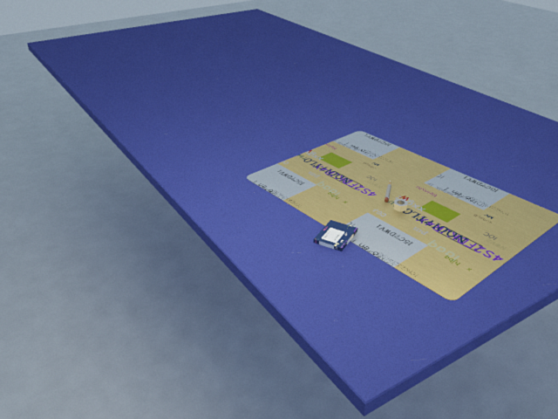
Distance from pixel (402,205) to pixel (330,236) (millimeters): 185 mm
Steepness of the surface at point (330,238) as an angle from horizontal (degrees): 1 degree
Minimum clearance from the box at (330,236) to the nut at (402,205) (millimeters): 115 mm
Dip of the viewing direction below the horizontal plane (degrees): 33 degrees
